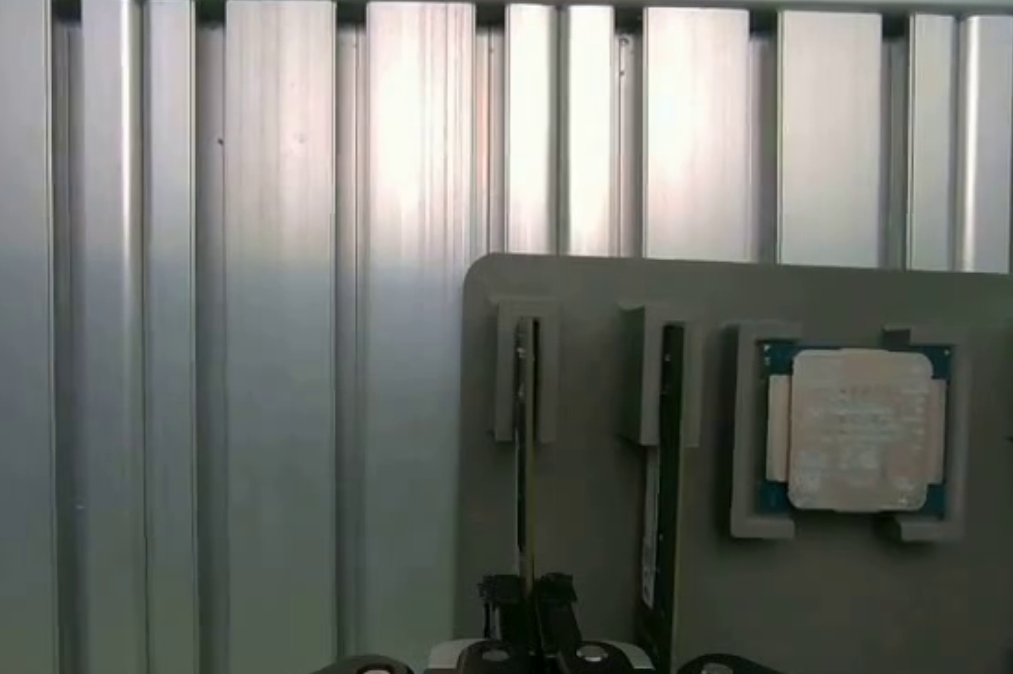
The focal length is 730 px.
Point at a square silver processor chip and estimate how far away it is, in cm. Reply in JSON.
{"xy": [862, 435], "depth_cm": 19.2}
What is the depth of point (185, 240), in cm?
20.6
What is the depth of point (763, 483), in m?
0.195
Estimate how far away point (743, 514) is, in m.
0.194
